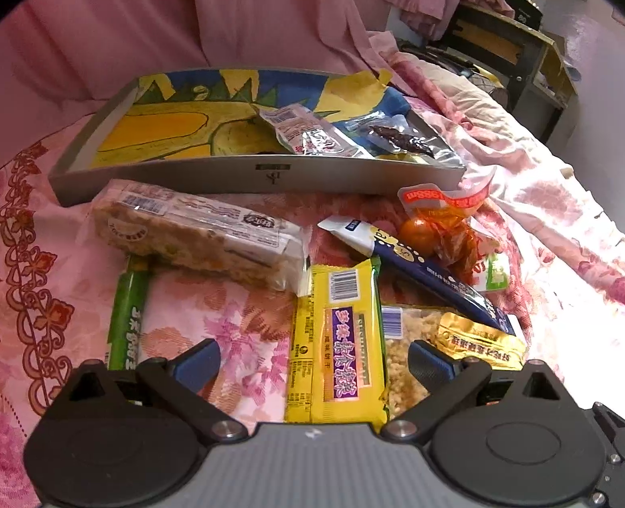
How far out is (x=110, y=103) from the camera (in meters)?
0.26

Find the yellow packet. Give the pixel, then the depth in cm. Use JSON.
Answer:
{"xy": [338, 353], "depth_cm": 14.5}

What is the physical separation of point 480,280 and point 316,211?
15.0 centimetres

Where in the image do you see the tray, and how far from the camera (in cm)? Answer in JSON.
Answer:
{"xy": [256, 178], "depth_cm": 20.6}

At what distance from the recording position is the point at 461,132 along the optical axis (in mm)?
358

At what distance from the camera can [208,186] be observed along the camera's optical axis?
0.20 meters

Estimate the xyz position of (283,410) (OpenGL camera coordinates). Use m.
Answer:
(-0.015, -0.080, -0.138)

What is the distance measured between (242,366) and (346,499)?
122 millimetres

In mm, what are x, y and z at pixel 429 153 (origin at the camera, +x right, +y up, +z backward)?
(106, 92, -245)

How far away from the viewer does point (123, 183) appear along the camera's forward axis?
0.521 feet

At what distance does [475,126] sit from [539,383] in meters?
0.45

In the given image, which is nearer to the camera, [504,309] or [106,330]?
[106,330]

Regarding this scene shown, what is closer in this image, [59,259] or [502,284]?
[59,259]

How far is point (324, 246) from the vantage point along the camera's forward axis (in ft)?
0.69

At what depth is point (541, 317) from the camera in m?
0.21

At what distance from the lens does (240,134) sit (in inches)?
11.06

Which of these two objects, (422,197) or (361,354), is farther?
(422,197)

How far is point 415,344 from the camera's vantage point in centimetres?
12.4

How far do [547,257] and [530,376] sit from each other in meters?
0.29
